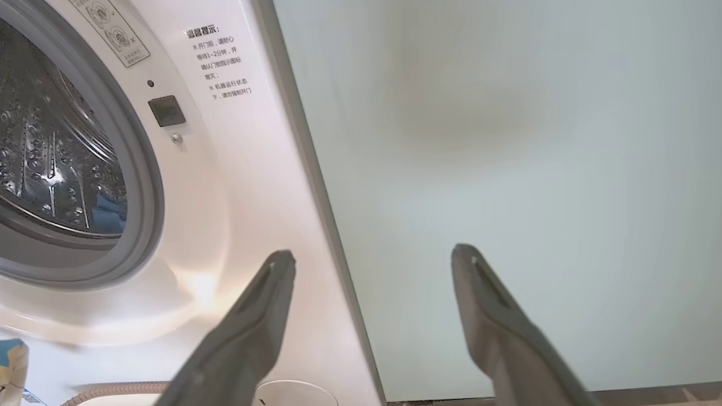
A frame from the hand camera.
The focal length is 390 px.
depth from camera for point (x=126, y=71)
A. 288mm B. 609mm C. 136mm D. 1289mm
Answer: A. 288mm
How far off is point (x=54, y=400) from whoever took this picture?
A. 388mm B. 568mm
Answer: B. 568mm
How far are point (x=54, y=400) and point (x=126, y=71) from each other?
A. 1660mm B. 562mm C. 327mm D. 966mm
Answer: B. 562mm
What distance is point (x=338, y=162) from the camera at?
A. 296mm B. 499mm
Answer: A. 296mm
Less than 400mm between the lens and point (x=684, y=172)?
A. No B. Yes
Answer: B. Yes
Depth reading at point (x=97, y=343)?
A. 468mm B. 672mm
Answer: A. 468mm
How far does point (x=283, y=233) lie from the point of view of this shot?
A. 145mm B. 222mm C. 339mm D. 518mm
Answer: C. 339mm
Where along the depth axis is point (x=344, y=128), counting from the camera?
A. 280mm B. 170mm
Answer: A. 280mm
